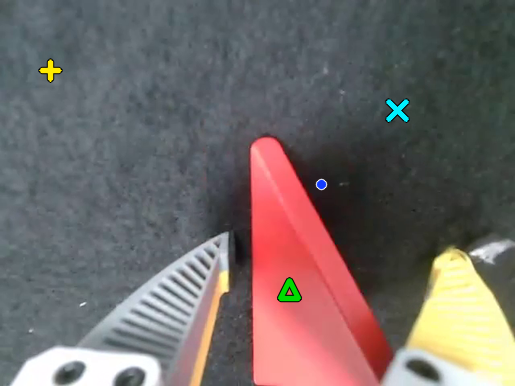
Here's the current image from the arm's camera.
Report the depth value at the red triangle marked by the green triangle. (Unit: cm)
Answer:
10.3
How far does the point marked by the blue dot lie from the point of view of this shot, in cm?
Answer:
10.2
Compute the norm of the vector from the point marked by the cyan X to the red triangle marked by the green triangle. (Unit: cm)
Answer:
5.5
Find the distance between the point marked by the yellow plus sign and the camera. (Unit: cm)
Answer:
8.3
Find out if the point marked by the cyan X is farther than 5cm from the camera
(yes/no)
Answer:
yes
